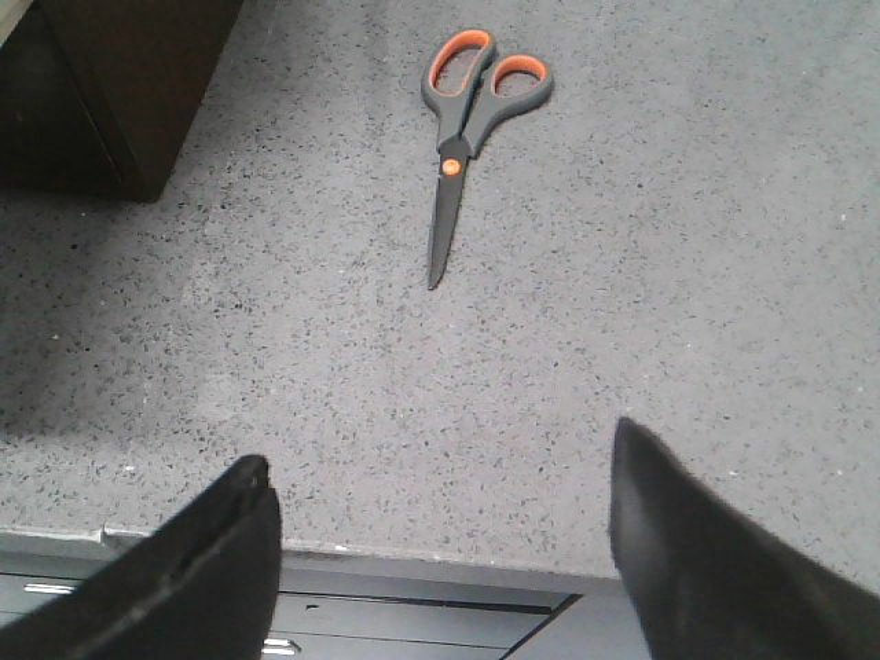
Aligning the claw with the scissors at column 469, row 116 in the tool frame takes 1.5 centimetres to the right and 3.9 centimetres up.
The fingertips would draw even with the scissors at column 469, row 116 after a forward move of 32.3 centimetres.
